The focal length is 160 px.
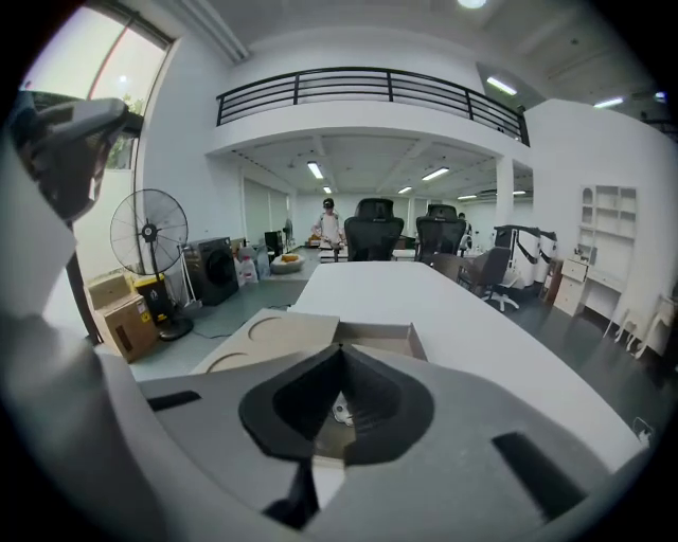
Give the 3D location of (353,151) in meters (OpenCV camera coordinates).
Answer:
(0.287, -2.515, 3.075)

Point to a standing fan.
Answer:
(147, 233)

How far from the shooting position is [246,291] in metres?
2.252

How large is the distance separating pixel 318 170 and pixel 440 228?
3171mm

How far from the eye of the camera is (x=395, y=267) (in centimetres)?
78.9

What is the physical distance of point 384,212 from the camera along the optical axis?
1184 millimetres

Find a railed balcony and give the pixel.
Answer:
(364, 87)

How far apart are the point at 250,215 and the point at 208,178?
162.6 centimetres

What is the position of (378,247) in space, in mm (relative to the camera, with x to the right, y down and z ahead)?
(325, -155, 1320)

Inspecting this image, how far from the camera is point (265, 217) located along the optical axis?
182.83 inches

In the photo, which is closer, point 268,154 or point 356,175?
point 268,154

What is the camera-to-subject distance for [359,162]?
3.661 m

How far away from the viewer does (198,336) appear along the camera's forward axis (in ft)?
3.770

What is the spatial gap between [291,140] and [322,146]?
23.39 inches

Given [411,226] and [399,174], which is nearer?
[399,174]

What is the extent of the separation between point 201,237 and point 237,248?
0.814 m

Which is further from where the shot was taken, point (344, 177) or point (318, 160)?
point (344, 177)

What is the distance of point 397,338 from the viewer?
1.016 feet

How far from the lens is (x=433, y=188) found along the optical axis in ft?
17.325
